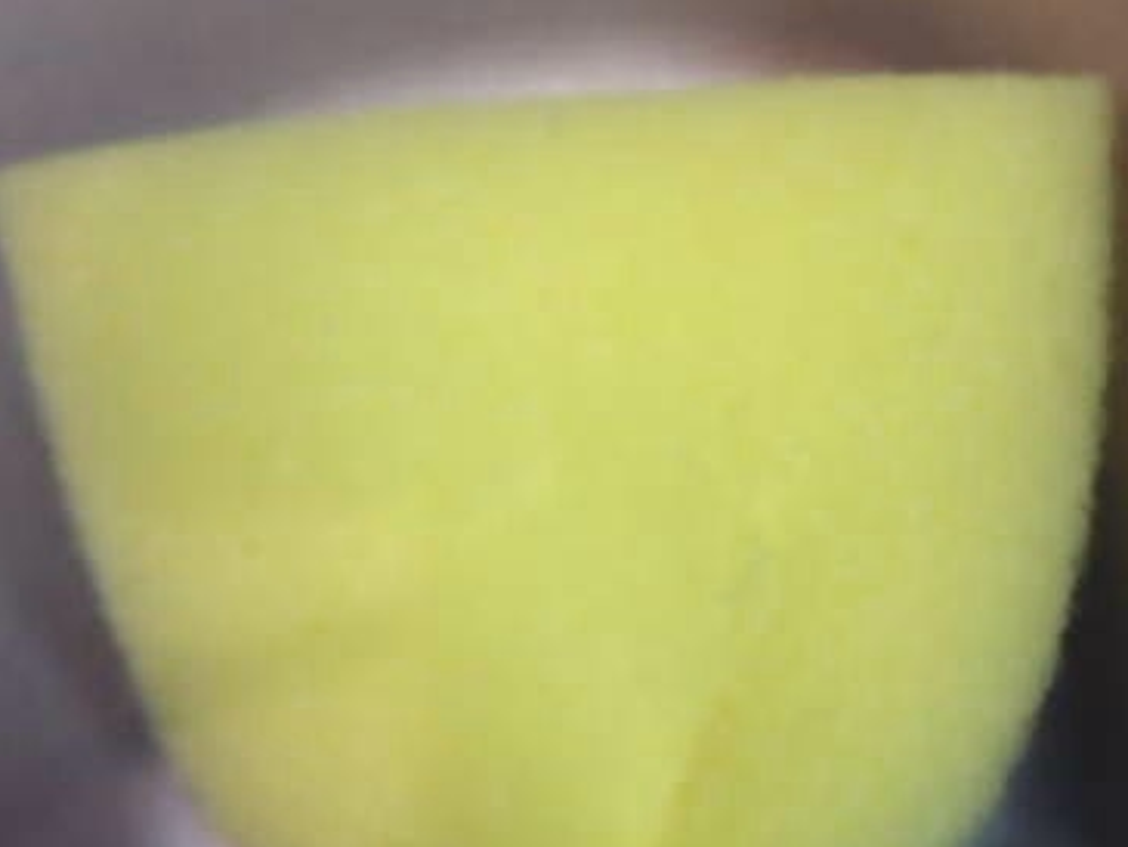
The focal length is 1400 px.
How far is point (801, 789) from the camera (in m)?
0.081
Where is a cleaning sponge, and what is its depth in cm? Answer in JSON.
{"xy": [582, 598], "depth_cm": 8.0}
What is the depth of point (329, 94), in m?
0.130
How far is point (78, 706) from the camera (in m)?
0.125
